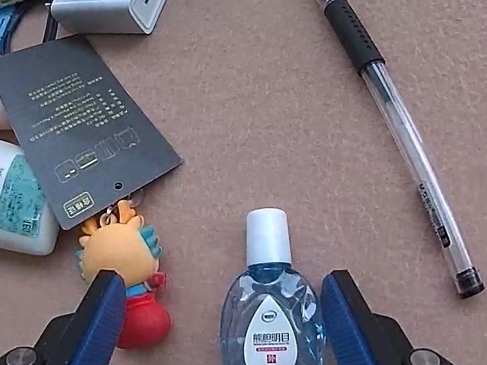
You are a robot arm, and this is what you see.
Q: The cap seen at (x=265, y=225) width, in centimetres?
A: 1.3 centimetres.
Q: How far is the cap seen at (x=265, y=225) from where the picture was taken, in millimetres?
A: 122 millimetres.
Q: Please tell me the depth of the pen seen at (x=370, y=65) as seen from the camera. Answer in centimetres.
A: 13.1 centimetres.
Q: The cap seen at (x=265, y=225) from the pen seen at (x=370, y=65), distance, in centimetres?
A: 6.5 centimetres.
